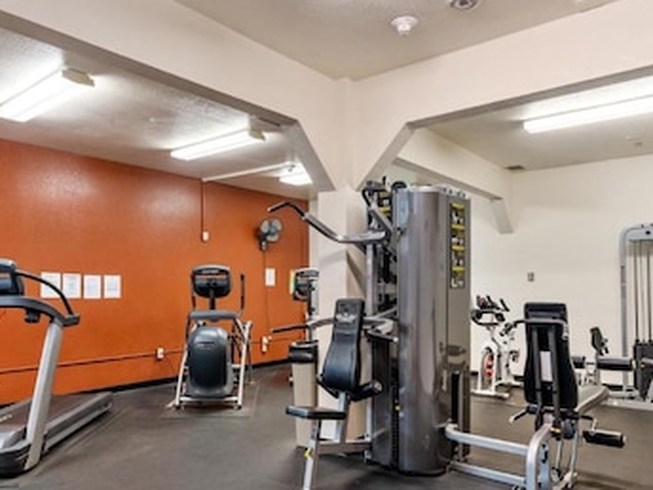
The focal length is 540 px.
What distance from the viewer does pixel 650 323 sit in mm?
6927

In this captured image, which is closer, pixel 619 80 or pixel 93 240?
pixel 619 80

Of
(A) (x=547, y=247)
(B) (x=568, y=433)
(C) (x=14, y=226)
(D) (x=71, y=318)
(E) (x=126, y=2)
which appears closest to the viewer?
(E) (x=126, y=2)

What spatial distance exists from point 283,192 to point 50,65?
5410 mm

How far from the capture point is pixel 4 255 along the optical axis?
220 inches

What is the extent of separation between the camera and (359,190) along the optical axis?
443 cm

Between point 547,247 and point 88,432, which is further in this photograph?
point 547,247

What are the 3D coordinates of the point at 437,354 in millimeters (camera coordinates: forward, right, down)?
(3848, 775, 784)

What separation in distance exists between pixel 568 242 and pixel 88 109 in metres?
6.12

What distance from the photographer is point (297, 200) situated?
9.70 meters

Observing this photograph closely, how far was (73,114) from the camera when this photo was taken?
499 cm

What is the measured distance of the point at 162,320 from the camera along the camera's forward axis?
7.17m

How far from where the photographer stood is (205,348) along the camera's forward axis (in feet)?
18.8

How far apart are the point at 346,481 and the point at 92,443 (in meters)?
2.29

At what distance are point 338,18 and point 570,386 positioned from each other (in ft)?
8.62

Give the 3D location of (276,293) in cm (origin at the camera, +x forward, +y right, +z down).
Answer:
(907, -87, 84)

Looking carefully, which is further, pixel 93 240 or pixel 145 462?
pixel 93 240

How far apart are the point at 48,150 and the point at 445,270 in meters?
4.71

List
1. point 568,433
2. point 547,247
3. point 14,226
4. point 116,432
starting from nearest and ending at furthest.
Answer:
point 568,433 < point 116,432 < point 14,226 < point 547,247

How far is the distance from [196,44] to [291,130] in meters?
1.04

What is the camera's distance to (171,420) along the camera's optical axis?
5239 millimetres

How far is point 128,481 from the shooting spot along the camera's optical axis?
353 centimetres

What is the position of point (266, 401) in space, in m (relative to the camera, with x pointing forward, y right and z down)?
(6.12, -0.71, 1.83)
